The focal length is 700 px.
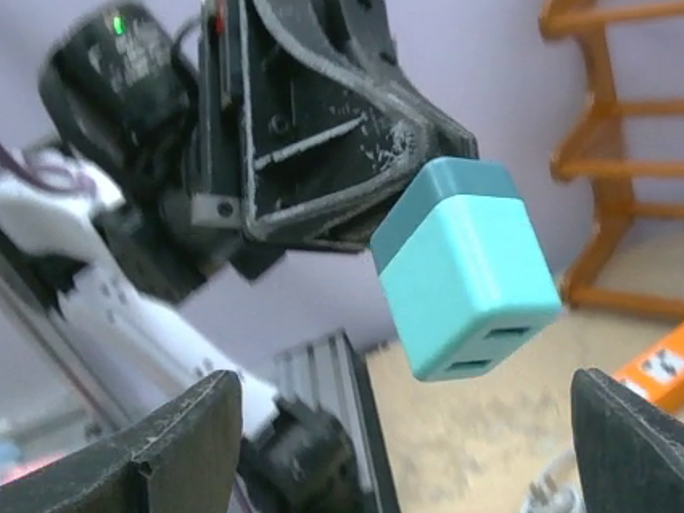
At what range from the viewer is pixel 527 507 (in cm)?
53.7

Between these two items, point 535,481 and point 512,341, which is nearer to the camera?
point 512,341

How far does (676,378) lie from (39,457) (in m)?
0.797

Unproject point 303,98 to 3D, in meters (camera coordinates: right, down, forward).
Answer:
(-0.013, -0.054, 0.250)

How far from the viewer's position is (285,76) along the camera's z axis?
256 millimetres

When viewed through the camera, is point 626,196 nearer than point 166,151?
No

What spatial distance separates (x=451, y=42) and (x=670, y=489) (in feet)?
2.274

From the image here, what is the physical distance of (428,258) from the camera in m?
0.175

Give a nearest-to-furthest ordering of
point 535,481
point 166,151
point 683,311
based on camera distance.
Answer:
point 166,151 < point 535,481 < point 683,311

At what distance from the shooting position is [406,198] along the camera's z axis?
18.5 cm

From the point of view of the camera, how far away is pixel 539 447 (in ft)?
2.037

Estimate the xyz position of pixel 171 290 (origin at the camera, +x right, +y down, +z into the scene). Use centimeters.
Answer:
(-9.0, 1.9, 38.3)

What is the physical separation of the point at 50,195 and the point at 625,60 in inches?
23.37

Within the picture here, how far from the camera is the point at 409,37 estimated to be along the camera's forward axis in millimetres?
726

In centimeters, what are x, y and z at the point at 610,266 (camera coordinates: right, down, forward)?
(31.4, 1.1, 79.0)

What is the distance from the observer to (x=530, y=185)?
31.91 inches

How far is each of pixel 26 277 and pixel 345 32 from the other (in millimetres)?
410

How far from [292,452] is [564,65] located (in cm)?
49.7

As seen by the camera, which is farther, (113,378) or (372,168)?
(113,378)

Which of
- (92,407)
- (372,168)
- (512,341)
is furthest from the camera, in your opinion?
(92,407)

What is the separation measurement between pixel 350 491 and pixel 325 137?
46.0cm

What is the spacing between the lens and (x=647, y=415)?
4.16 inches

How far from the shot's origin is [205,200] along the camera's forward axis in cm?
25.0
